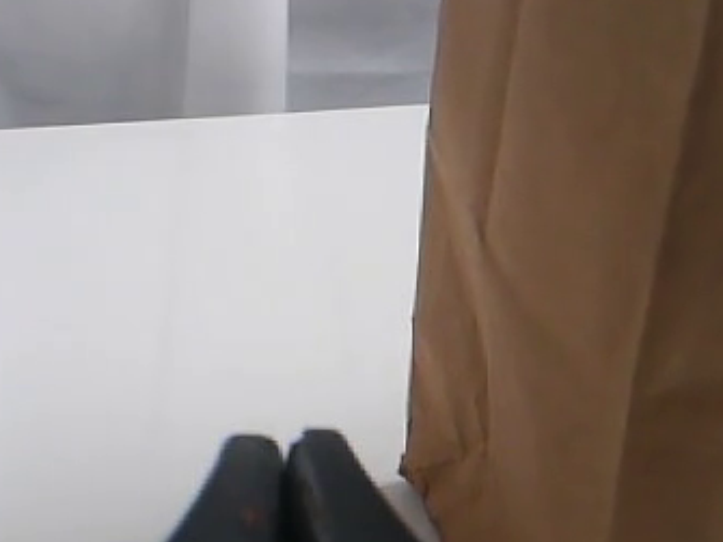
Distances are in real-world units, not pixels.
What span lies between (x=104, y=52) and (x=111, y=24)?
1.9 centimetres

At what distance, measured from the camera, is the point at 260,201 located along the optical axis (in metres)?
0.546

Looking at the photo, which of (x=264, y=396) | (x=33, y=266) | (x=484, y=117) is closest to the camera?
(x=484, y=117)

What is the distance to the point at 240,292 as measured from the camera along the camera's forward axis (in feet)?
1.567

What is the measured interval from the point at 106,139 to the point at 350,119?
5.66 inches

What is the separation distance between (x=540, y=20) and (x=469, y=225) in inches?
2.55

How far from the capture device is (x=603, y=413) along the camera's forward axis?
0.227 m

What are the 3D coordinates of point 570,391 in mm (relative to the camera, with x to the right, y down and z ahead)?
(46, 26, 238)

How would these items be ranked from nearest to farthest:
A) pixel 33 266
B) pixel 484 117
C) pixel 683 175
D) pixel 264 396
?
pixel 683 175
pixel 484 117
pixel 264 396
pixel 33 266

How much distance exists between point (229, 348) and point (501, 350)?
0.196m

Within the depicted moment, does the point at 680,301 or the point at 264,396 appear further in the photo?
the point at 264,396

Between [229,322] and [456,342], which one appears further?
[229,322]

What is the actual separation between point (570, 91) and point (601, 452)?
0.076 meters

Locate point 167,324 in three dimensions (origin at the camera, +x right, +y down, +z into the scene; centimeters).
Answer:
(-8.5, 2.4, 45.7)

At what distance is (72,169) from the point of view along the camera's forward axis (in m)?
0.575

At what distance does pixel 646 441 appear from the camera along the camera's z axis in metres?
0.221

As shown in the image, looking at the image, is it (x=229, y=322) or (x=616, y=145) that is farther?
(x=229, y=322)

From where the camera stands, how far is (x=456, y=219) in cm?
28.8

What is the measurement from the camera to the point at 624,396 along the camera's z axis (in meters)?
0.218

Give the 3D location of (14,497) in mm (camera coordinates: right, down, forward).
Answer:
(-124, 81, 371)

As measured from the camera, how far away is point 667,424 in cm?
21.9

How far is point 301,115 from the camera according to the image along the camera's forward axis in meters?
0.647

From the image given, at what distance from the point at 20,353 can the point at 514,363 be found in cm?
25.6
